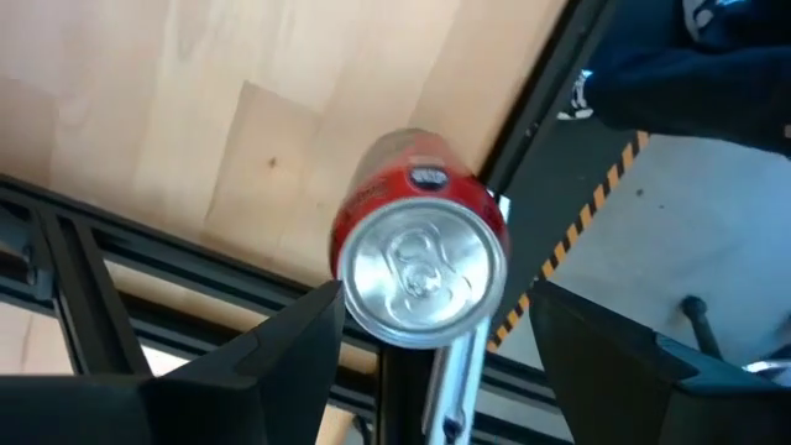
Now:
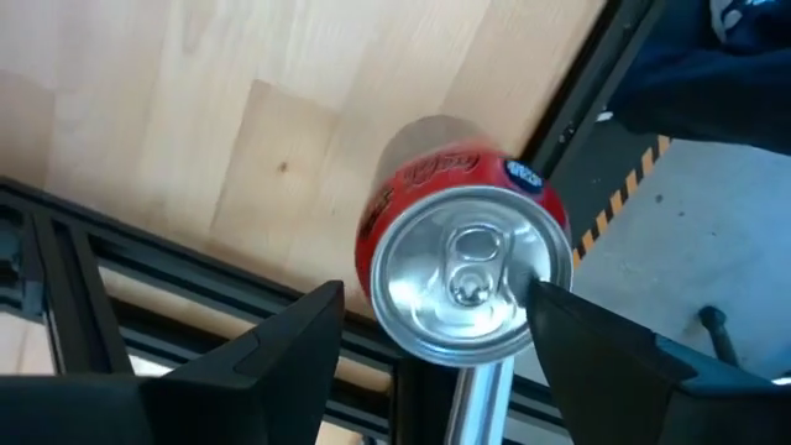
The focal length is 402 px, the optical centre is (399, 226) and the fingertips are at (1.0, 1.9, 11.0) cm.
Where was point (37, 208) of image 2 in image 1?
[43, 205]
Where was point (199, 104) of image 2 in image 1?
[193, 104]
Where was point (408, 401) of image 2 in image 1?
[392, 378]
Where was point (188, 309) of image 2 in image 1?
[186, 297]
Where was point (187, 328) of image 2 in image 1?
[185, 316]
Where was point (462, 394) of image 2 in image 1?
[439, 371]
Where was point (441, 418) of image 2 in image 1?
[421, 396]
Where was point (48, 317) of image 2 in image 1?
[62, 311]
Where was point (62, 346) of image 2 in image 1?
[79, 338]
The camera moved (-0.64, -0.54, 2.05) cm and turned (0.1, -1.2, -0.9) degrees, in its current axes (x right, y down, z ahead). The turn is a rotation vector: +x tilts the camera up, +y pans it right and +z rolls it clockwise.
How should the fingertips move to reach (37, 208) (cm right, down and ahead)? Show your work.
Match in image 1: (43, 205)
Lens distortion: small
With the camera's turn undone = (43, 205) rotated by (-0.1, 1.2, 0.9) degrees = (58, 201)
Shift in x = 58 - 37 = 21 px
Pixels from centre = 58 - 399 = -341 px
Depth = (focal length · move right - pixels from centre · move ahead) / shift = (402 · (-0.64) - (-341) · 2.05) / 21 = (-257.28 - (-699.05)) / 21 = 441.77 / 21 = 21.0 cm
Right of the camera ≈ -19.2 cm
Down from the camera ≈ -1.0 cm
From the fingertips = (right, down, depth) - fingertips = (-19.2, -1.0, 21.0) - (1.0, 1.9, 11.0) = (-20.2, -2.9, 10.0) cm
Would the fingertips close on that exact spot? no
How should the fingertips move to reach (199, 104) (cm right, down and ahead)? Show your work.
Match in image 1: (193, 104)
Lens distortion: small
With the camera's turn undone = (193, 104) rotated by (-0.1, 1.2, 0.9) degrees = (206, 103)
Shift in x = 206 - 199 = 7 px, too small to triangulate
Depth ≈ 21.0 cm
Right of the camera = (x - centre x) · depth / focal length = (199 - 399) · 21.0 / 402 = -10.4 cm
Down from the camera = (y - centre y) · depth / focal length = (104 - 226) · 21.0 / 402 = -6.4 cm
From the fingertips = (right, down, depth) - fingertips = (-10.4, -6.4, 21.0) - (1.0, 1.9, 11.0) = (-11.4, -8.3, 10.0) cm
Would the fingertips close on that exact spot? no
